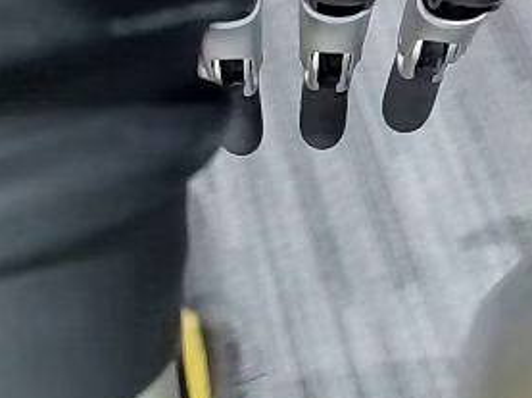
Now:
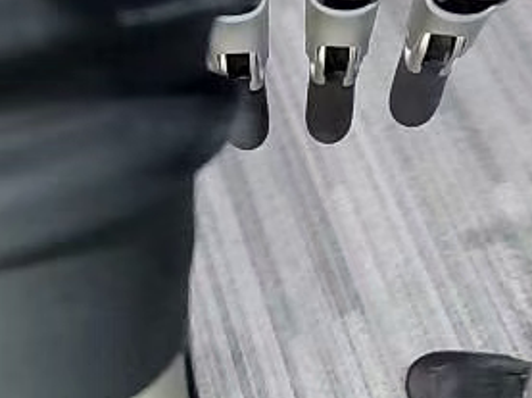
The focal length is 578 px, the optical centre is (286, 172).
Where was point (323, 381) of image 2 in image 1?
[378, 352]
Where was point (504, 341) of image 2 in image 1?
out of view
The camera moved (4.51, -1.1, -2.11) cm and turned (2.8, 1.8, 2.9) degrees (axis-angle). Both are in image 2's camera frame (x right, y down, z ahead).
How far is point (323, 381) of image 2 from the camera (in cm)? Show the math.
Match in image 1: (378, 352)
Lens distortion: small
Without the rotation = (378, 352) rotated by (-2.8, -1.8, -2.9) degrees = (371, 378)
Disparity in x = 371 - 323 = 48 px
Pixels from centre = 371 - 286 = 85 px
Depth = (focal length · move right - pixels from centre · move ahead) / disparity = (578 · 4.51 - 85 · (-2.11)) / 48 = (2606.78 - (-179.35)) / 48 = 2786.13 / 48 = 58.0 cm
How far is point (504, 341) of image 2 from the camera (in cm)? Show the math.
Match in image 1: out of view, so can't triangulate
Depth ≈ 54.1 cm
